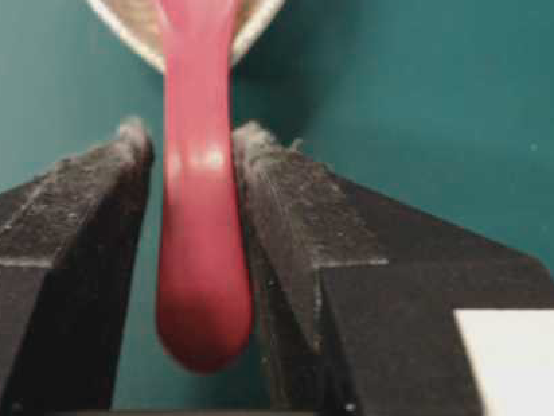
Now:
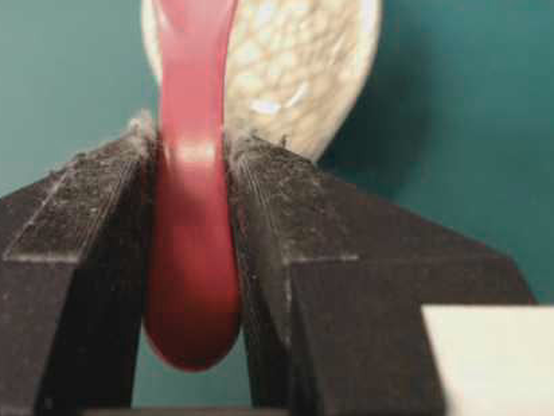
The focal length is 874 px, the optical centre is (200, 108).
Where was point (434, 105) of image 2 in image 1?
[362, 20]
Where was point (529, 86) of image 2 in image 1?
[457, 7]
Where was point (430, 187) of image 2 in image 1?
[353, 101]
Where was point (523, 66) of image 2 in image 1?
out of view
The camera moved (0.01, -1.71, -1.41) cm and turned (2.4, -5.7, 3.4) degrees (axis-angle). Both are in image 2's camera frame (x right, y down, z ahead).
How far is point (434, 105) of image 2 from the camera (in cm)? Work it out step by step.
In image 1: (362, 20)
Lens distortion: small
With the camera's turn undone = (362, 20) rotated by (-2.4, 5.7, -3.4) degrees = (449, 43)
Shift in y = 43 - 105 = -62 px
Pixels from centre = 43 - 108 = -65 px
Depth = (focal length * move down - pixels from centre * move ahead) / shift = (874 * (-1.71) - (-65) * (-1.41)) / (-62) = (-1494.54 - 91.65) / (-62) = -1586.19 / (-62) = 25.6 cm
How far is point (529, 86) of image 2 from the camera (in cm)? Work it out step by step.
In image 1: (457, 7)
Lens distortion: small
With the camera's turn undone = (457, 7) rotated by (-2.4, 5.7, -3.4) degrees = (548, 23)
Shift in y = 23 - 86 = -63 px
Pixels from centre = 23 - 108 = -85 px
Depth = (focal length * move down - pixels from centre * move ahead) / shift = (874 * (-1.71) - (-85) * (-1.41)) / (-63) = (-1494.54 - 119.85) / (-63) = -1614.39 / (-63) = 25.6 cm
